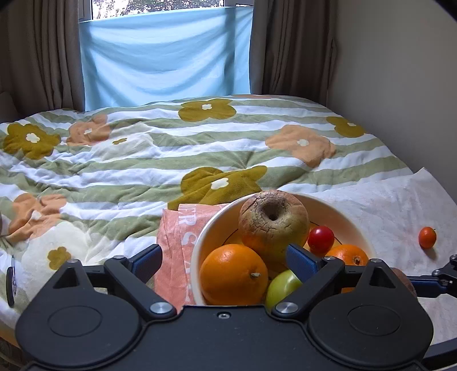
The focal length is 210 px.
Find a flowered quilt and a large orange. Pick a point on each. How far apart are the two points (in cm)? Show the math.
Flowered quilt: at (142, 159), depth: about 68.5 cm
Large orange: at (234, 274), depth: about 15.9 cm
Offset across the image: about 34.5 cm
Depth offset = 68.5 - 15.9 = 52.6 cm
Straight-line distance = sqrt(offset across the image^2 + depth offset^2) = sqrt(34.5^2 + 52.6^2) = 62.9 cm
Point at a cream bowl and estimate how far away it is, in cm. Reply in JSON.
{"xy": [345, 226], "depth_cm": 22.6}
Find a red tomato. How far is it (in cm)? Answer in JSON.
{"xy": [321, 238], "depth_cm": 21.5}
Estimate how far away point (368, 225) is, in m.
0.258
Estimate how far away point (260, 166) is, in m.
0.639
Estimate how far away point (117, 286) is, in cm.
7.7
